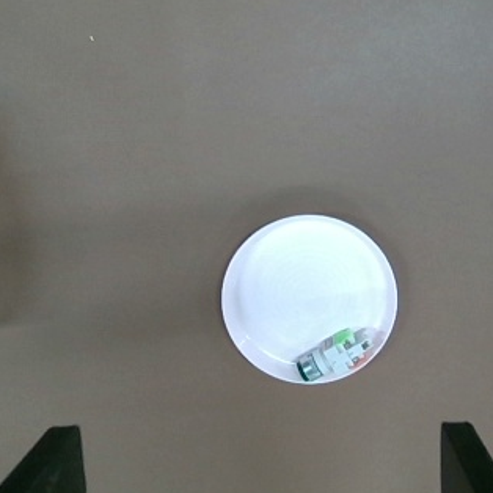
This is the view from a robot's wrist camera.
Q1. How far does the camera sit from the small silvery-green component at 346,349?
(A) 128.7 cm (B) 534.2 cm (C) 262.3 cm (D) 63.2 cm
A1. (D)

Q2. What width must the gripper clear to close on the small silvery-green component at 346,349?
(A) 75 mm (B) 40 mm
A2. (B)

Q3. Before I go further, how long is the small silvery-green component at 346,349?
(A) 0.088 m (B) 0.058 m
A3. (A)

